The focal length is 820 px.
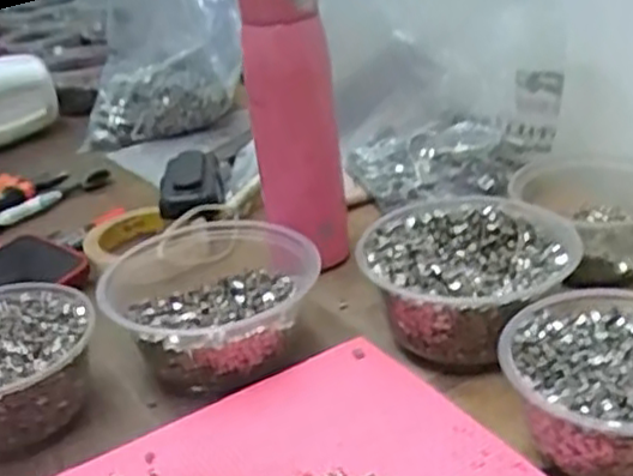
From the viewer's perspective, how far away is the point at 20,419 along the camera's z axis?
0.459 m

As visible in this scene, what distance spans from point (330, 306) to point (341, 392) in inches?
4.51

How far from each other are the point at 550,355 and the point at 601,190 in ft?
0.806

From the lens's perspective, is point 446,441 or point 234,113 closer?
point 446,441

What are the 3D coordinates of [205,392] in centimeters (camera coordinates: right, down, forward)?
(-6.9, 9.6, 50.9)

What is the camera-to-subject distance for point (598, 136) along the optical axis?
68.2cm

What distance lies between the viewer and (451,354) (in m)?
0.491

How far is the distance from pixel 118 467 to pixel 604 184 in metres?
0.402

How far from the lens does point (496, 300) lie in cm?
46.5

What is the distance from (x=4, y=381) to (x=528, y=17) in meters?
0.466

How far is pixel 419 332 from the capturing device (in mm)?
491

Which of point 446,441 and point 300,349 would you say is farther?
point 300,349

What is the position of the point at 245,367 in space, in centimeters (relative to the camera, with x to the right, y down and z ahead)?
(-4.3, 7.9, 50.0)

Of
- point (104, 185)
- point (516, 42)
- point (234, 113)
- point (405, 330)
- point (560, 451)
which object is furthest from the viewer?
point (234, 113)

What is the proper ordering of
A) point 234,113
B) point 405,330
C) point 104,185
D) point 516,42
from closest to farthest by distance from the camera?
point 405,330 < point 516,42 < point 104,185 < point 234,113

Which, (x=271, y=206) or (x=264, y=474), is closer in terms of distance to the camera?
(x=264, y=474)

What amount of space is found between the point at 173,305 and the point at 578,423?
286 mm

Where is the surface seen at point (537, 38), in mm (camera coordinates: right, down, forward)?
(178, -160, 661)

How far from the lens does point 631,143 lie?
2.209 ft

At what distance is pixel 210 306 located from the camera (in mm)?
567

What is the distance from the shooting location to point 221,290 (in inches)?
22.29

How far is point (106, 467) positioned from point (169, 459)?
3.4 cm

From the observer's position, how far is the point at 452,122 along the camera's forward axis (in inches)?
27.53
